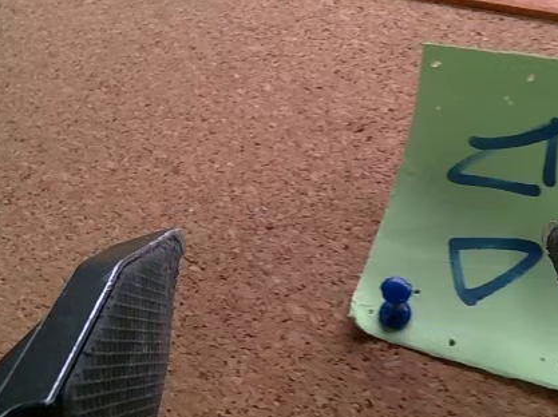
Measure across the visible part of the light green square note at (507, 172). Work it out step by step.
Physical span ≈ 7.2 cm
Endpoints: (468, 365), (532, 56)
Span in pixels = √((532 - 468)² + (365 - 56)²) = 316 px
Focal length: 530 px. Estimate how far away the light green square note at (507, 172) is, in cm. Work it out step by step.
Distance = focal length · physical span / span in pixels = 530 · 7.2 / 316 = 12.1 cm
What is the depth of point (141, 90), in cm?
18.2
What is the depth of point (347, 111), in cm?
16.4
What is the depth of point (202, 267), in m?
0.13
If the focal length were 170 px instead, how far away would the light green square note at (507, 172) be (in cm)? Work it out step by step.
Distance = focal length · physical span / span in pixels = 170 · 7.2 / 316 = 3.9 cm
